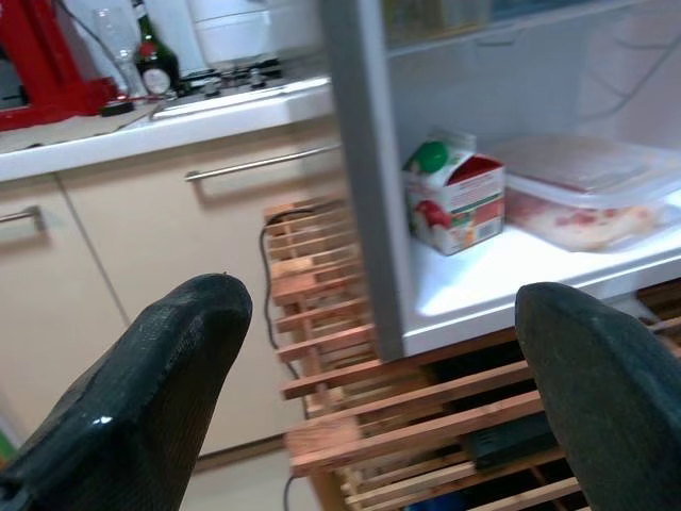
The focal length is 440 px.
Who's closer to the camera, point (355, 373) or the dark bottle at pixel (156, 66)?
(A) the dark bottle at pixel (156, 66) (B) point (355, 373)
(B) point (355, 373)

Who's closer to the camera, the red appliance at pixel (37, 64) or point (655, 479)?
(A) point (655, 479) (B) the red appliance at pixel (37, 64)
(A) point (655, 479)

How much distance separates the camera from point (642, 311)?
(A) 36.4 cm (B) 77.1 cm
(A) 36.4 cm

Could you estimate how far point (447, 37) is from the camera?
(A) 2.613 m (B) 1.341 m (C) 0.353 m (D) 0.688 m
(C) 0.353 m

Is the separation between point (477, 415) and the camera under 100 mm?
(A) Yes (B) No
(B) No

